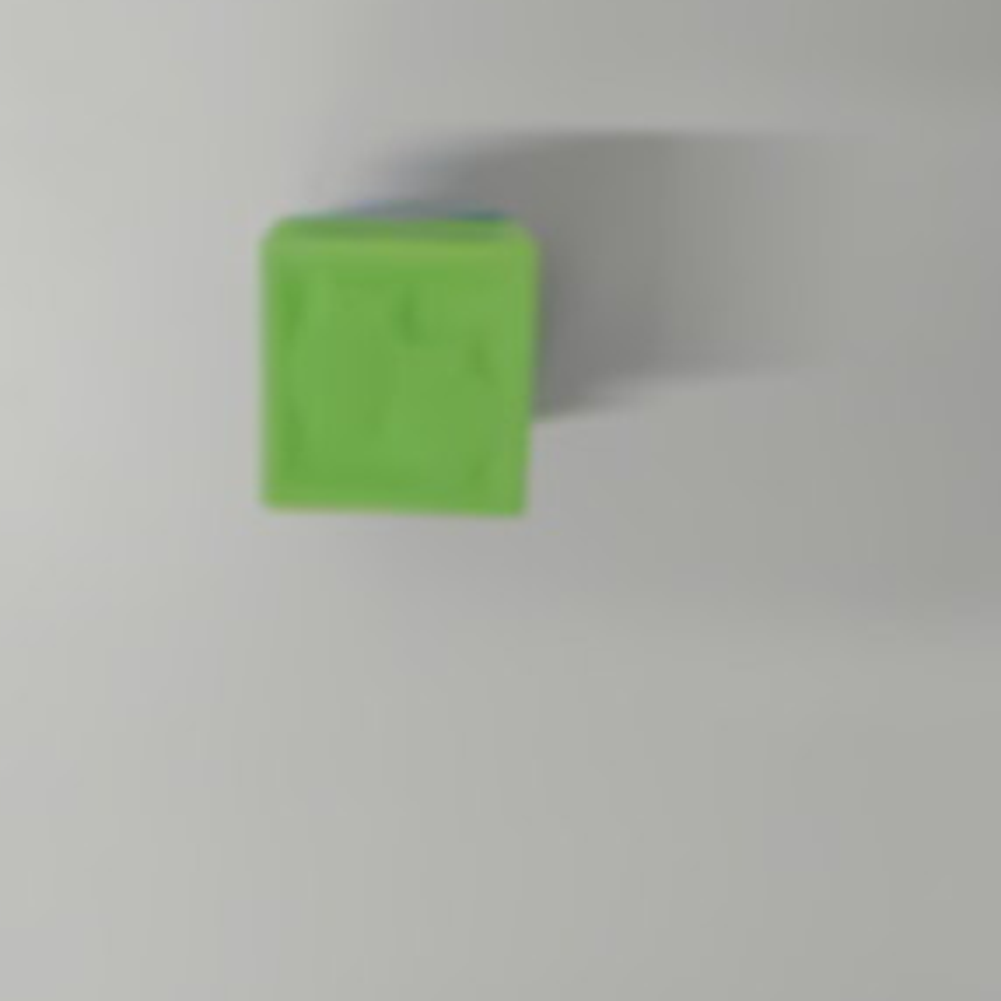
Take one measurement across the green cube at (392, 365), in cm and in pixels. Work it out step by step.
Physical size ≈ 5.3 cm
Endpoints: (267, 365), (533, 365)
Size in pixels = 533 - 267 = 266 px
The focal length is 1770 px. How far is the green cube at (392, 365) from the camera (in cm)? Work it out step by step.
Depth = focal length * physical size / size in pixels = 1770 * 5.3 / 266 = 35.3 cm
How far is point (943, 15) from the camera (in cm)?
43.5
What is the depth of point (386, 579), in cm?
47.4
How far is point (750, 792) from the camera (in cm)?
49.1
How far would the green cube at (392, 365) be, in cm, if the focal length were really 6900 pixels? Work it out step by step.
Depth = focal length * physical size / size in pixels = 6900 * 5.3 / 266 = 137.5 cm
